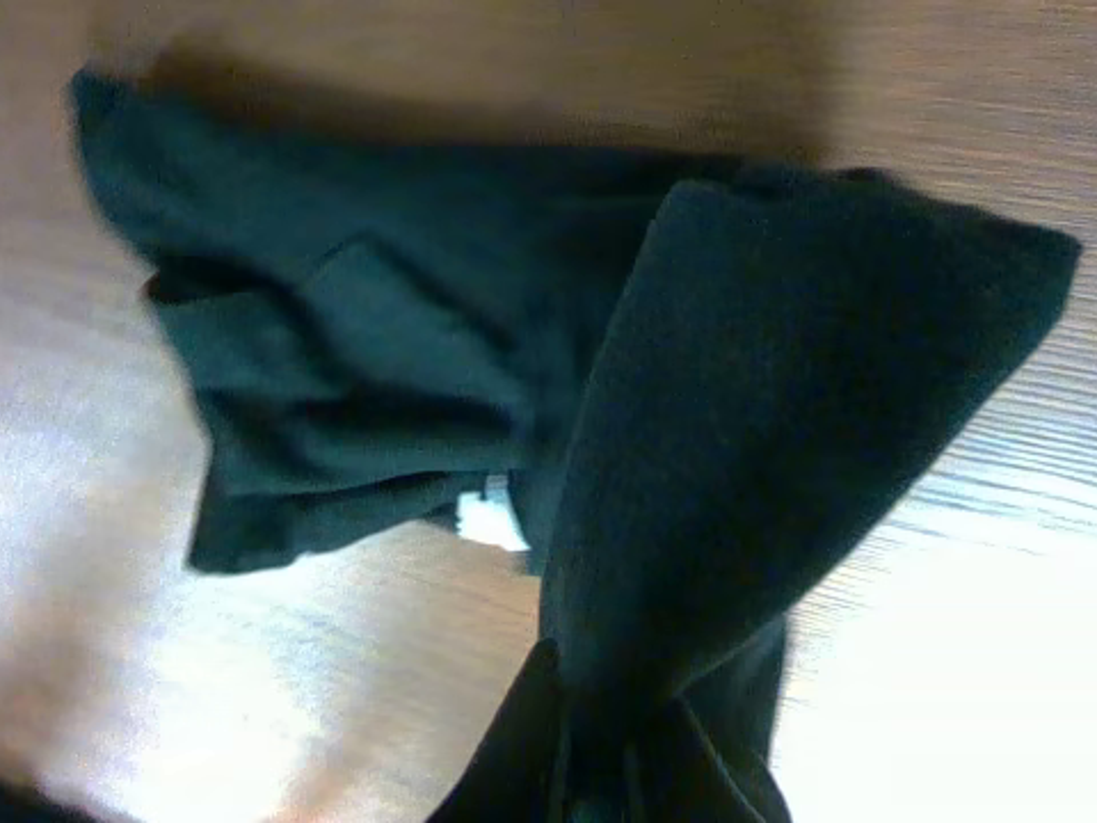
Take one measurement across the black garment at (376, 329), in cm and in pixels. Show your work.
Actual span ≈ 14.0 cm
Opposite edges: (348, 543), (401, 147)
Apparent span = √((401 - 348)² + (543 - 147)²) = 400 px
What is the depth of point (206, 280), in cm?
25.8
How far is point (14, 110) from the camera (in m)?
0.266
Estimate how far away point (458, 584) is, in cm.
27.8
